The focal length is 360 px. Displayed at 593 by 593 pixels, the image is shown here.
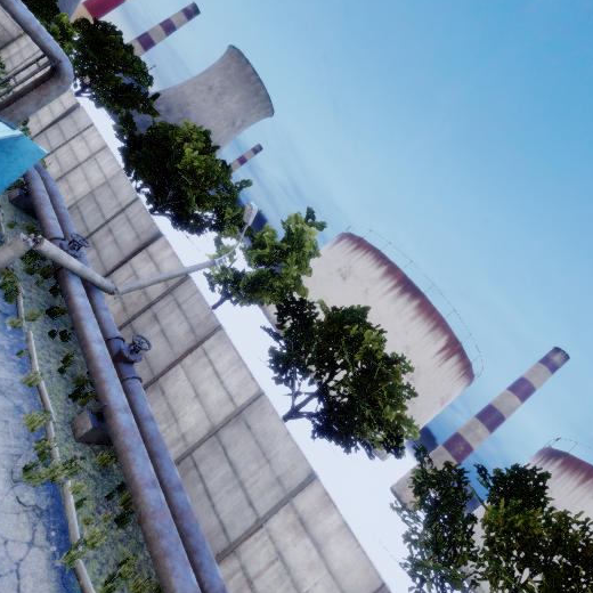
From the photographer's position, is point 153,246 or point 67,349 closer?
point 67,349

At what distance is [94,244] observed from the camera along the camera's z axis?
17.3m

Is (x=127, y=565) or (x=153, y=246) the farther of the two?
(x=153, y=246)

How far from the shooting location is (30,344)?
1028 cm

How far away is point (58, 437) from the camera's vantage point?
9.02 meters

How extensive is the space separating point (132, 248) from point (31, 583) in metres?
12.3

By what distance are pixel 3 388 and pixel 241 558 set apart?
23.0 ft

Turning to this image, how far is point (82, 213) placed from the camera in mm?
18624

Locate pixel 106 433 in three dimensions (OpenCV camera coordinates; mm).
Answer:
(-4787, 3487, 9828)

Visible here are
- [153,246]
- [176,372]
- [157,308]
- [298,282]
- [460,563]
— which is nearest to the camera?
[460,563]

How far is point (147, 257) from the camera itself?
15903 millimetres

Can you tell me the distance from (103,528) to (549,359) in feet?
237

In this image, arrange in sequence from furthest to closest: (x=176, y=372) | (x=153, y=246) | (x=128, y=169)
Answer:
(x=128, y=169), (x=153, y=246), (x=176, y=372)

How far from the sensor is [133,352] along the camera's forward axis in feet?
37.1

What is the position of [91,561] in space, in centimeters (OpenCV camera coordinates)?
(-391, 511, 755)

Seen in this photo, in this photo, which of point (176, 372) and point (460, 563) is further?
point (176, 372)

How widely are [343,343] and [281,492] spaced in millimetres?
6576

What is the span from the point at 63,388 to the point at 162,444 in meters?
3.11

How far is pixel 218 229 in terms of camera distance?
71.0ft

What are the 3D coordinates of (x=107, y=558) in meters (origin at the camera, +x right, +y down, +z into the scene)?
(-3.78, 5.30, 7.89)

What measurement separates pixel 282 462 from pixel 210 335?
4942mm

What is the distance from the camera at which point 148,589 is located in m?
7.75

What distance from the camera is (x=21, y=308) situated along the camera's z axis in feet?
35.9
